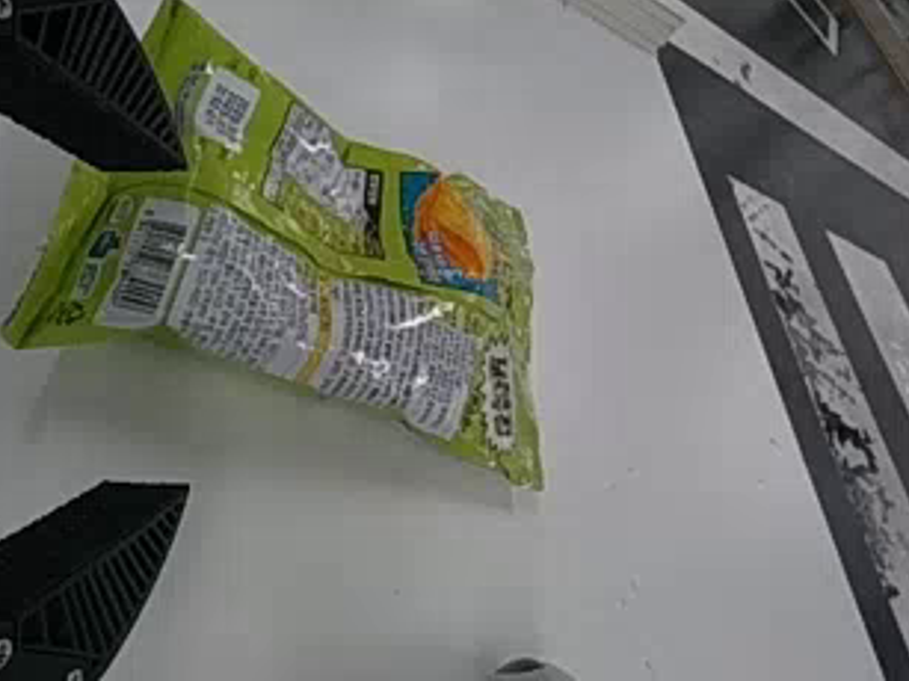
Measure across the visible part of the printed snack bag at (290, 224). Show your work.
Actual size ≈ 21.6 cm
Edges: (76, 166), (530, 290)
Size in the image = sqrt((530 - 76)^2 + (290 - 166)^2) = 471 px
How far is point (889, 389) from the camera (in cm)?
255.4
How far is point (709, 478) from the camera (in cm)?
40.9
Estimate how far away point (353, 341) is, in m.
0.25
